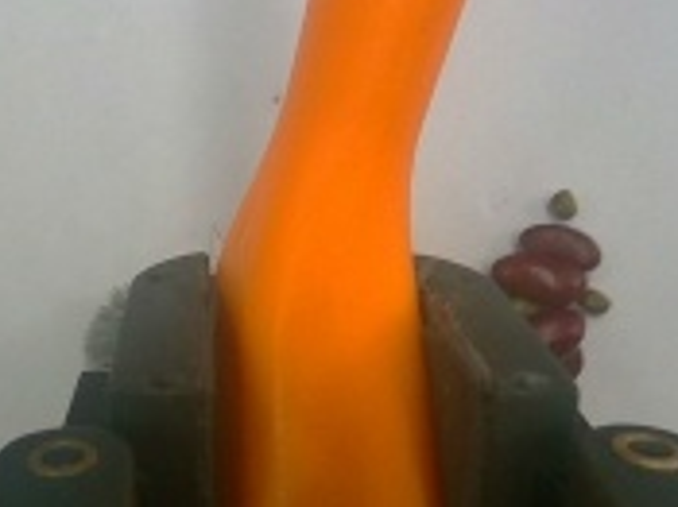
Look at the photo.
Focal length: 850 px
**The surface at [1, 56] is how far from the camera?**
0.167 meters

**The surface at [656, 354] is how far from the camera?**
0.153 meters

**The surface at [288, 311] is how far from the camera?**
0.085 meters

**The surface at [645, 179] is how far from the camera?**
0.167 meters

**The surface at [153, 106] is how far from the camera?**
0.165 meters

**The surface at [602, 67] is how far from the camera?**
0.176 meters

